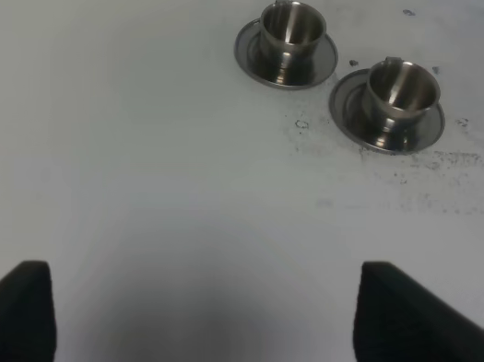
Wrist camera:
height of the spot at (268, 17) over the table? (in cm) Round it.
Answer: 3 cm
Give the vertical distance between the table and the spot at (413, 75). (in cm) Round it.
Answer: 4 cm
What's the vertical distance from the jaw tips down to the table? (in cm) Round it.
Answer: 24 cm
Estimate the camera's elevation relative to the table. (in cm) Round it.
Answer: 35 cm
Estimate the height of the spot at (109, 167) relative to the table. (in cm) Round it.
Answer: 0 cm
